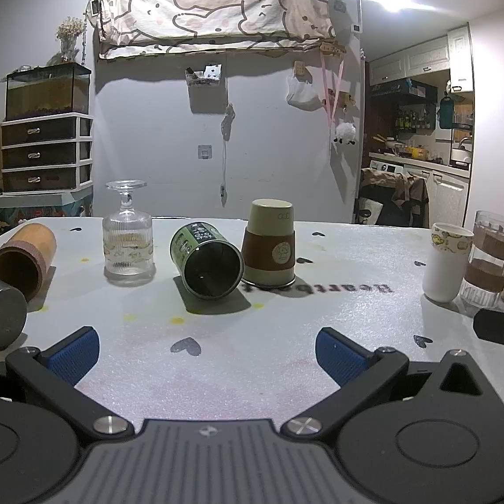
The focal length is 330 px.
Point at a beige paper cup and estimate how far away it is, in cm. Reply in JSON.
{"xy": [269, 249], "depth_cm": 40.3}
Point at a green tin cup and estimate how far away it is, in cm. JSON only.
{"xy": [205, 260], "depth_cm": 36.3}
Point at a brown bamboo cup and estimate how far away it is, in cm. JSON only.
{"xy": [23, 253], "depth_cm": 33.2}
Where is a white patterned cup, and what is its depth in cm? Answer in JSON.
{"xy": [446, 260], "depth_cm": 33.9}
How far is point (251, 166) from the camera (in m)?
1.265
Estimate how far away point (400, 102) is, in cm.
277.8
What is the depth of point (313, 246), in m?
0.568
